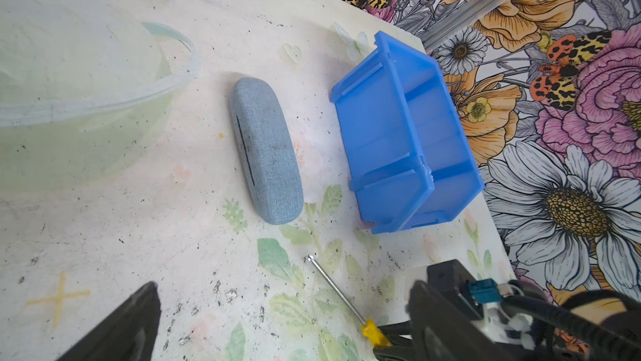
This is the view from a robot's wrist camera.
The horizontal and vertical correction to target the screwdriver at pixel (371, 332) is 9.3 cm right and 19.4 cm down.
